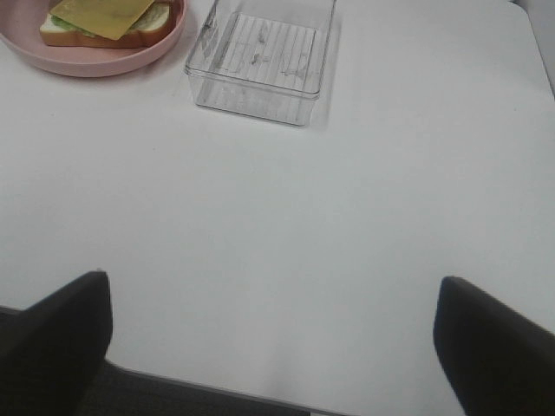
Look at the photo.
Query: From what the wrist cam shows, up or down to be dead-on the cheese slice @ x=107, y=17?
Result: Up
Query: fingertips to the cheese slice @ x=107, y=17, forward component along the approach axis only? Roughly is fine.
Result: About 41 cm
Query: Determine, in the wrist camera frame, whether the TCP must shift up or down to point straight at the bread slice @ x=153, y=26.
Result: Up
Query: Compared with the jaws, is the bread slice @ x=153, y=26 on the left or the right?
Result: Left
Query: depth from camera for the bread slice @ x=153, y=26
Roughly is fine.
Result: About 47 cm
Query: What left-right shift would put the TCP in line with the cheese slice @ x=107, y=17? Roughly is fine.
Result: 17 cm left
